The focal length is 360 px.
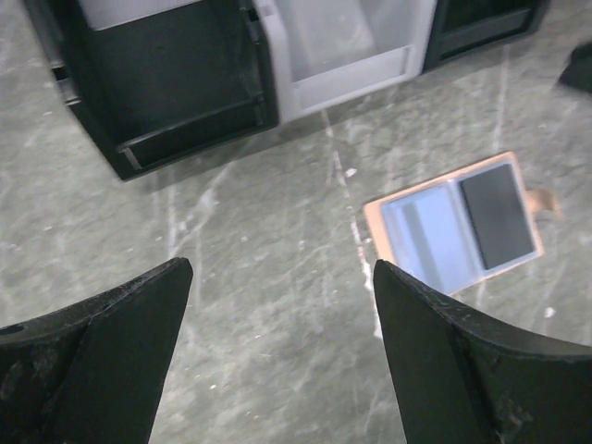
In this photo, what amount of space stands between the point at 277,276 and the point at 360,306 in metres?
0.08

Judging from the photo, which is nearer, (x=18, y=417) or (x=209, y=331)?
(x=18, y=417)

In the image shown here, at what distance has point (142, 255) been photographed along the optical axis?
0.908ft

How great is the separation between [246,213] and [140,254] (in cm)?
8.7

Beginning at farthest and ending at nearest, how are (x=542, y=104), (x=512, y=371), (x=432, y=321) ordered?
(x=542, y=104) → (x=432, y=321) → (x=512, y=371)

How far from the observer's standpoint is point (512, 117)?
339 mm

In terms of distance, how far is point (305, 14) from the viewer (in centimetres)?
29.5

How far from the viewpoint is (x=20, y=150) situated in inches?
10.19

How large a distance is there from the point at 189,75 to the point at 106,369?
243mm

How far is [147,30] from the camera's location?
0.888ft

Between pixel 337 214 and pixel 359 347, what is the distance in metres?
0.12

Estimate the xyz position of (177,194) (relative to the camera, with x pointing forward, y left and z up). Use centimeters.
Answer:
(28.1, 9.2, 2.3)

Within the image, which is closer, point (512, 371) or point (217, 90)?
point (512, 371)

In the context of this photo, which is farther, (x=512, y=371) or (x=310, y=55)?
(x=310, y=55)

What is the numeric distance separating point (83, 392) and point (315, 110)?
237mm

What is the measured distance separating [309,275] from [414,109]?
0.567 ft

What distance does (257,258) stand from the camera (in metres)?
0.29

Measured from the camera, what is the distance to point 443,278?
31.9cm

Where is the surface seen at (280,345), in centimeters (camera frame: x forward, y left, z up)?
(29.9, 1.2, -10.0)

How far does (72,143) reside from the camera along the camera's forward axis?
0.871ft

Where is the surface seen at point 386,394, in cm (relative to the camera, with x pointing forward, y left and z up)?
(31.8, -8.0, -15.0)

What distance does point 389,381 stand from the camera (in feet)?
1.04

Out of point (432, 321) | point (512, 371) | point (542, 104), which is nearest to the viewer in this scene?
point (512, 371)
